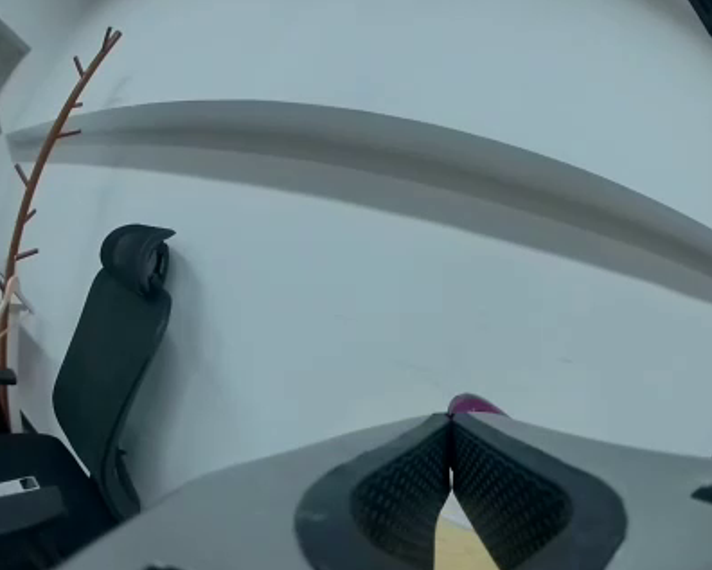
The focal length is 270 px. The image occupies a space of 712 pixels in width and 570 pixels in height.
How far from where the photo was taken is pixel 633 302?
50.6 centimetres

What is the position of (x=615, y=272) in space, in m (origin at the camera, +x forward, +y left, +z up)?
(0.531, -0.716, 0.036)

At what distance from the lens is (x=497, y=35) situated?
53.4 cm

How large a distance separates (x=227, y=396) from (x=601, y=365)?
101.9cm

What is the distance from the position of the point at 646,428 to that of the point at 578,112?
954mm

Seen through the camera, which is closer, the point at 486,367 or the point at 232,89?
the point at 486,367

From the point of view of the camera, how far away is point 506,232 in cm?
61.8

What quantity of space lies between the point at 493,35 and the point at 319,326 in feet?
3.090

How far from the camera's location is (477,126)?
501 millimetres

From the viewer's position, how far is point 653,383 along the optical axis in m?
0.456

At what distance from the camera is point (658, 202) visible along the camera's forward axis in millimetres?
379

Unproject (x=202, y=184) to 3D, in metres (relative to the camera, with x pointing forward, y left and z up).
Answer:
(0.834, 0.497, 0.306)

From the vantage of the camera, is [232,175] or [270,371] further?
[232,175]

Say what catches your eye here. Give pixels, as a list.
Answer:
- chair (101,365)

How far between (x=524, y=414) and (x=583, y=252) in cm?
47.6

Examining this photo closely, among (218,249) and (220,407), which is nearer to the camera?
(220,407)

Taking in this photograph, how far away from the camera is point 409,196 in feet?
2.248

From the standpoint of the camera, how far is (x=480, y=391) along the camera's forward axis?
0.582 m
